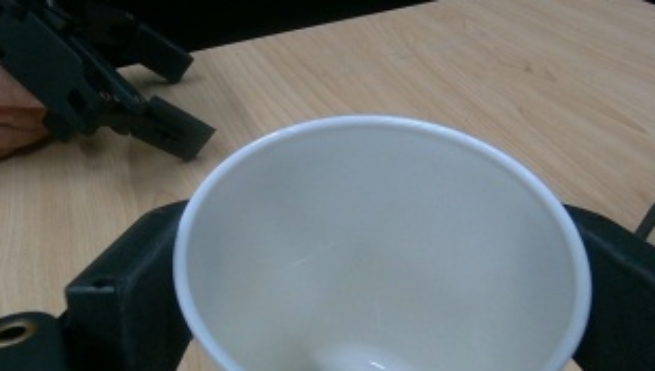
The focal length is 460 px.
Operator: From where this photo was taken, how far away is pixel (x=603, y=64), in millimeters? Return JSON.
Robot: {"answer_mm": 356}
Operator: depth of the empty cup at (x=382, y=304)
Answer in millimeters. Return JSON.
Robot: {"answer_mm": 140}
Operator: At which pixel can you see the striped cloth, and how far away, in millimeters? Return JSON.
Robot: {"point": null, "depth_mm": null}
